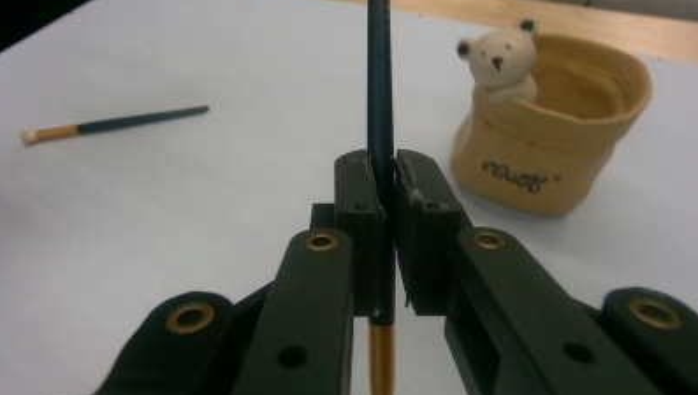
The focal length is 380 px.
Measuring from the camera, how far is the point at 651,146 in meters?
0.245

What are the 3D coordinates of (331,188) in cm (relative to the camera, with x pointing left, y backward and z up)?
(1.2, -25.6, 0.6)

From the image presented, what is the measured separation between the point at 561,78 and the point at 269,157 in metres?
0.194

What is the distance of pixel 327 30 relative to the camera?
0.374 metres

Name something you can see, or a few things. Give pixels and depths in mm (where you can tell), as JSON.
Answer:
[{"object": "slim dark-blue brush", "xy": [380, 81]}, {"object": "tan bear-trimmed ceramic pot", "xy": [552, 134], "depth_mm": 173}]

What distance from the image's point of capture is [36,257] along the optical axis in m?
0.250

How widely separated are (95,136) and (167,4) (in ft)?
0.715

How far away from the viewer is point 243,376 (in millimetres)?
47

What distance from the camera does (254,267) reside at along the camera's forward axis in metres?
0.227

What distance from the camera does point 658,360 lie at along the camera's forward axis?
5.1 centimetres

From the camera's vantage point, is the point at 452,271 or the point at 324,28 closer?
the point at 452,271

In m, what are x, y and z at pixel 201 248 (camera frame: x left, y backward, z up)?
(0.092, -0.239, -0.032)

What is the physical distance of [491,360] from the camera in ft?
0.218

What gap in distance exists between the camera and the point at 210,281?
0.224 m

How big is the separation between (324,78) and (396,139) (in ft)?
0.321

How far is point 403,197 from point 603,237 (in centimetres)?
17.8

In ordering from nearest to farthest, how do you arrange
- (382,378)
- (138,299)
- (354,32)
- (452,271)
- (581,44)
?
(452,271)
(382,378)
(581,44)
(138,299)
(354,32)

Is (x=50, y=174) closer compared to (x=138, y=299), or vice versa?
(x=138, y=299)
